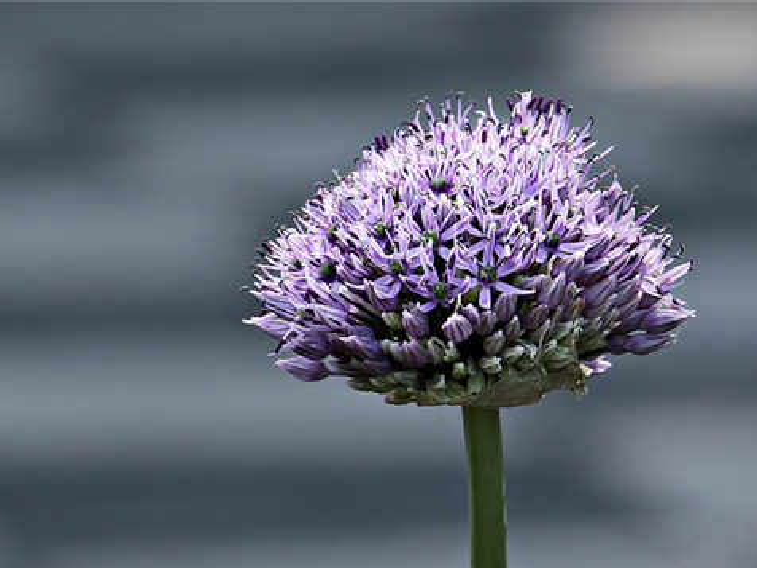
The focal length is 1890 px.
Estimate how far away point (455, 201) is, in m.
0.359
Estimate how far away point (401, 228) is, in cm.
35.5
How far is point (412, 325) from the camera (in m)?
0.349
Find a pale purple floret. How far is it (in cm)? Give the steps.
Pixel: (469, 261)
Endpoints: (250, 290), (667, 233)
Size in the image = √((667 − 250)² + (290 − 233)²) = 421 px
True size ≈ 8.0 cm
Distance from the camera = focal length × true size ÷ size in the image = 1890 × 8.0 ÷ 421 = 35.9 cm
